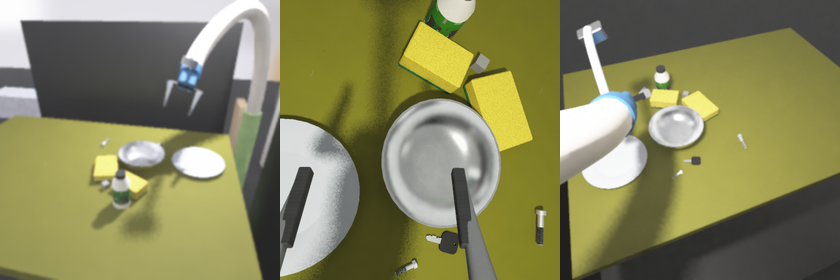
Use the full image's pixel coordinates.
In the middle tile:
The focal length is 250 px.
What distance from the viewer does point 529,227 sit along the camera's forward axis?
405mm

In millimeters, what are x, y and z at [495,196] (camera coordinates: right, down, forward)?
(117, 88, 392)

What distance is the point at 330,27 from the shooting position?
1.126ft

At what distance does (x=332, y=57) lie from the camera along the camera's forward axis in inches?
13.35

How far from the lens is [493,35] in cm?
42.8

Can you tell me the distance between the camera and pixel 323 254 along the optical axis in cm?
29.4

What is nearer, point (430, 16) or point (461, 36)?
point (430, 16)

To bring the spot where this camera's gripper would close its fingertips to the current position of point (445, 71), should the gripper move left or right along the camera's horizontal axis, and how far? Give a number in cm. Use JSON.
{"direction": "right", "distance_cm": 5.6}

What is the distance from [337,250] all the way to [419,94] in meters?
0.24

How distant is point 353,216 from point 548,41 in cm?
44.8

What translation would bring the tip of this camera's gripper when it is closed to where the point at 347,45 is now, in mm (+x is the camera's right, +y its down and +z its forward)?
(-81, -149, 211)

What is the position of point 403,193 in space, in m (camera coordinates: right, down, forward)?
(-0.022, 0.071, 0.330)

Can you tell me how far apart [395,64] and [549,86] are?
27.9cm

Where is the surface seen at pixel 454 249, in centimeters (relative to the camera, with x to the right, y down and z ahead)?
(4.8, 15.6, 35.7)

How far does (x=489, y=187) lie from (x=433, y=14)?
0.820 feet

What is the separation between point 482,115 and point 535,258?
244 millimetres

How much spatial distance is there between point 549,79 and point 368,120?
1.093 ft

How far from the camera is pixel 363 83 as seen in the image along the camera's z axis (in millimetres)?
348

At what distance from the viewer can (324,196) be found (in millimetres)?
312

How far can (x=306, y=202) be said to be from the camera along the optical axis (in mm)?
304

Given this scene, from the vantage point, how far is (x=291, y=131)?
11.84 inches

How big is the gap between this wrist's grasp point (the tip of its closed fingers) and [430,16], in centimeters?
28.7
